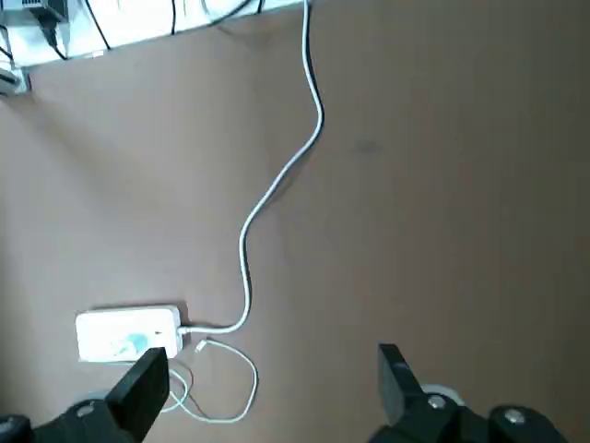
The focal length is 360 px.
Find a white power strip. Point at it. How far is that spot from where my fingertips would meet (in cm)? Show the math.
Where the fingertips would meet: pixel (276, 348), depth ~ 15.6 cm
White power strip: pixel (112, 334), depth ~ 63.0 cm
Forward = object depth - fingertip depth = 63.0 - 15.6 = 47.4 cm
Right of the fingertips ~ -31.9 cm
Down from the fingertips ~ 14.3 cm
Total distance = sqrt(forward**2 + right**2 + down**2) = sqrt(47.4**2 + (-31.9)**2 + 14.3**2) = 58.9 cm
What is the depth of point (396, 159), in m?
0.605
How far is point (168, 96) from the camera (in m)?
0.630
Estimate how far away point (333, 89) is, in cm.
60.7
